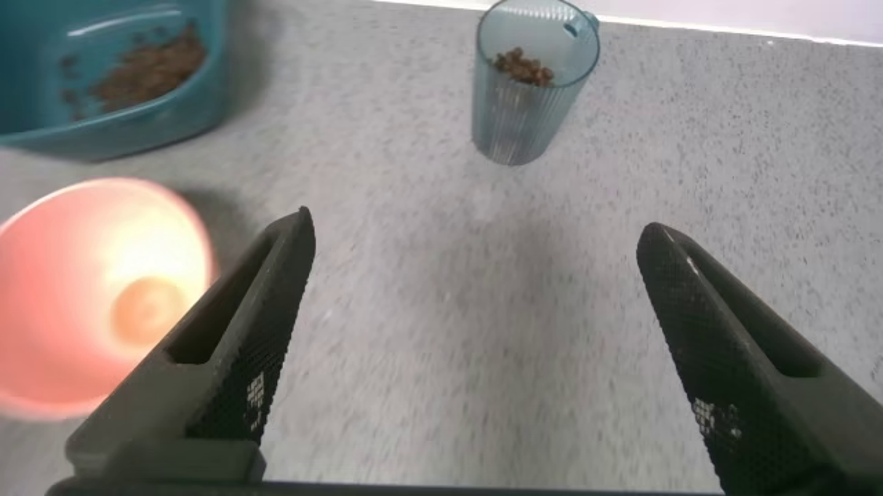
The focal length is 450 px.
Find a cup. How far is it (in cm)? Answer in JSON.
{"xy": [531, 97], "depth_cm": 29.9}
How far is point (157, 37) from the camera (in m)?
0.426
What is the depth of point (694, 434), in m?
0.316
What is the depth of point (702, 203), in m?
0.384
